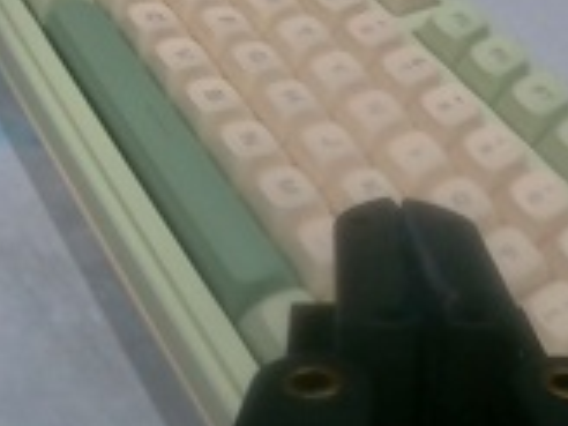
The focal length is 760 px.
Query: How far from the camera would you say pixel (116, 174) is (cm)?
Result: 19.6 cm
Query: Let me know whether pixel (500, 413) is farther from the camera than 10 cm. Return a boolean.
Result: False
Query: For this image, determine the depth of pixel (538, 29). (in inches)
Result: 12.2 in
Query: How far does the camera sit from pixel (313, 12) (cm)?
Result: 24.2 cm
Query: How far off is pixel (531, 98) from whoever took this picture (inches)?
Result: 8.4 in
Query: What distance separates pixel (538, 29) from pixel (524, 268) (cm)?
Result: 16.8 cm
